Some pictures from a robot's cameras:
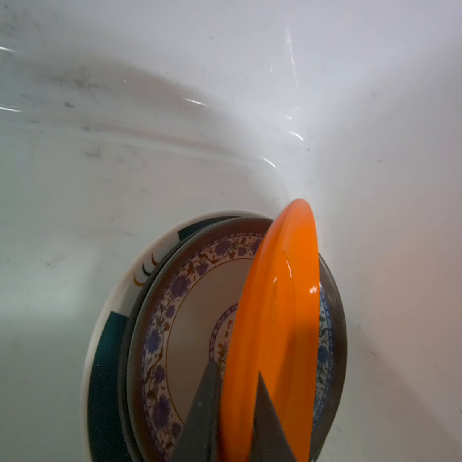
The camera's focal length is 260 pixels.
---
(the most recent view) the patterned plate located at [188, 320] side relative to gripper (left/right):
Left
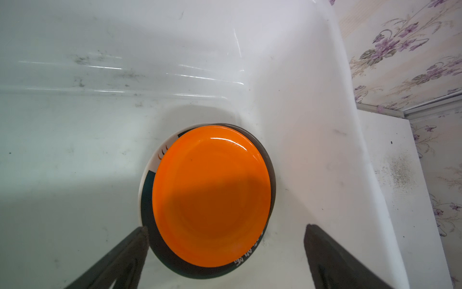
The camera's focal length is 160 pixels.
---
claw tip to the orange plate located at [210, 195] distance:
108 mm
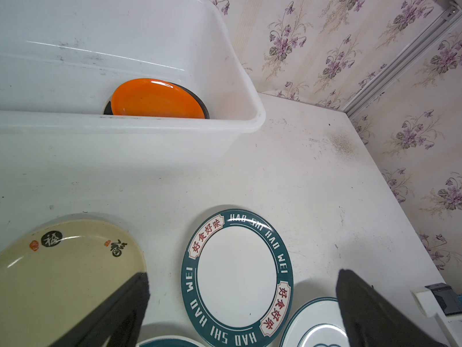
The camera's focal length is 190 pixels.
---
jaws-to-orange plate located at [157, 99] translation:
Left by 165 mm, up by 35 mm, forward by 321 mm
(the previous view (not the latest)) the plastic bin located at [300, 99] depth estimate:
202 mm
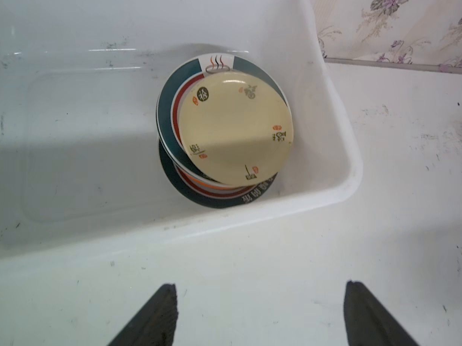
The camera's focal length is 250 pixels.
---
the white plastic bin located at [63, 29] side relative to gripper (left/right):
Left
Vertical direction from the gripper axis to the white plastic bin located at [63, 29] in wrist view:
Up
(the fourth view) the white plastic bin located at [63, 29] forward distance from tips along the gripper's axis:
311 mm
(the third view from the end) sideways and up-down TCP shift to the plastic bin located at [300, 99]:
Right by 90 mm, up by 41 mm
